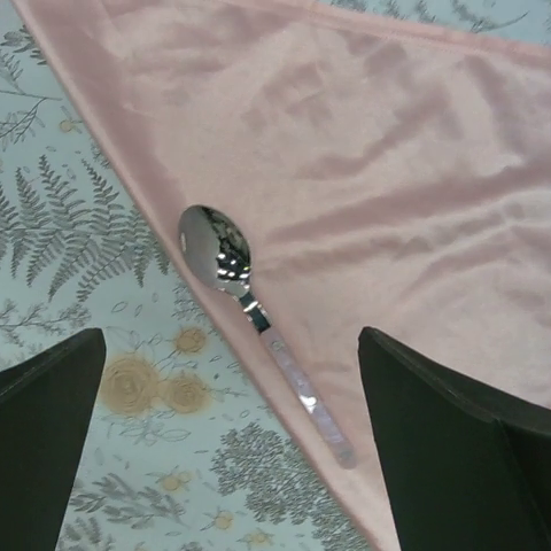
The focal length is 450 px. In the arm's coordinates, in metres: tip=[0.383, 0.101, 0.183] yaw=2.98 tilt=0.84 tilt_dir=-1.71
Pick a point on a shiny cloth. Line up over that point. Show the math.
Shiny cloth: pixel (406, 169)
Where the gripper would land: (239, 301)
Error right in the image ≈ 0.114 m
Error up in the image ≈ 0.091 m
Image right, in the arm's axes = (cos(yaw), sin(yaw)) = (cos(2.98), sin(2.98)) = (-0.987, 0.161)
Image up, in the arm's axes = (-sin(yaw), cos(yaw)) = (-0.161, -0.987)
Move = error right × image right + error up × image up = 0.114 × (-0.987, 0.161) + 0.091 × (-0.161, -0.987) = (-0.127, -0.071) m
Target = tip + move = (0.383, 0.101) + (-0.127, -0.071) = (0.256, 0.030) m
Length of the move = √((-0.127)² + (-0.071)²) = 0.145 m
Already lined up (within 0.02 m)? 0.145 ≥ 0.02, so no
